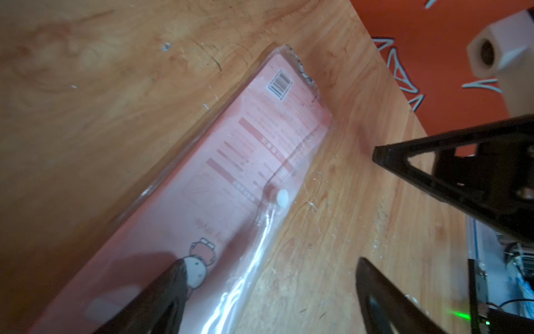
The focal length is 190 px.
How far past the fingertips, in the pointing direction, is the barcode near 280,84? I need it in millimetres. 124
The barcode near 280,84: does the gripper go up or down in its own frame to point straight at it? up
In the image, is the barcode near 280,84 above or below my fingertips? above
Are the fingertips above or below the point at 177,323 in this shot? above
